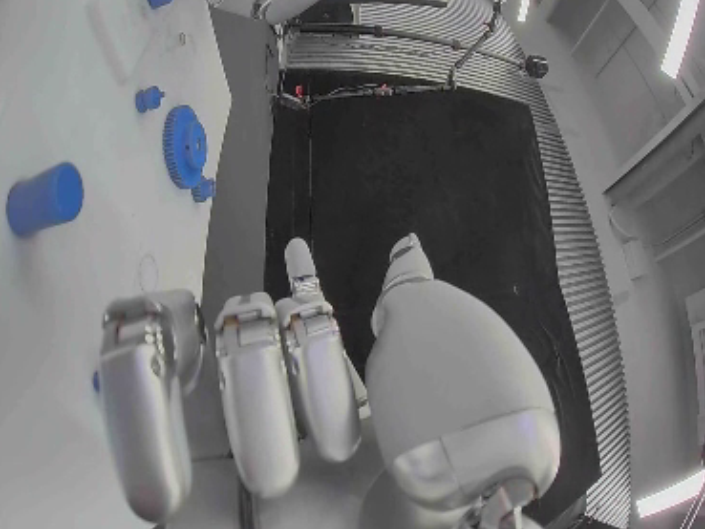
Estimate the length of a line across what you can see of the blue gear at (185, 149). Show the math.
Real size ≈ 5.9 cm
Edge pixels: (185, 105), (185, 188)
Size in pixels = 188 − 105 = 83 px
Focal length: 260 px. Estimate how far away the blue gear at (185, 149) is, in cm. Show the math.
Distance = focal length × real size / size in pixels = 260 × 5.9 / 83 = 18.5 cm
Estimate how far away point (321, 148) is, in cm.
90.6
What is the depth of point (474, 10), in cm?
170.4
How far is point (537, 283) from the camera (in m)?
1.078
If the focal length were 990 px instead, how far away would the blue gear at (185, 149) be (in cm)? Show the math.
Distance = focal length × real size / size in pixels = 990 × 5.9 / 83 = 70.4 cm
